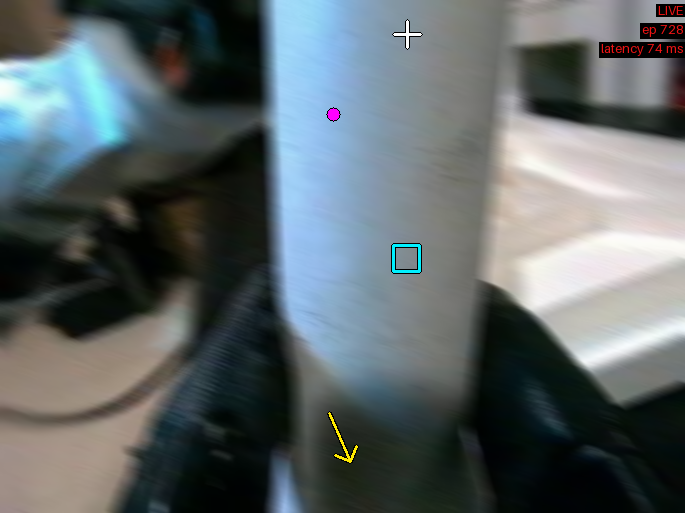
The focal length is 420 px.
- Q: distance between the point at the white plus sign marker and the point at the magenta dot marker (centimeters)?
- roughly 1.6 centimetres
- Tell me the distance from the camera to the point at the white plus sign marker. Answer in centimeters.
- Close to 6.1 centimetres.
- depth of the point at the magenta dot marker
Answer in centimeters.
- Around 6.5 centimetres.
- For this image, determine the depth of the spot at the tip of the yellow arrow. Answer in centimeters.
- That's 8.2 centimetres.
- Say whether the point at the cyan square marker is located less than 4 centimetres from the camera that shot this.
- No
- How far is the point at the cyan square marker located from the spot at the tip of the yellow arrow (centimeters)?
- 4.3 centimetres
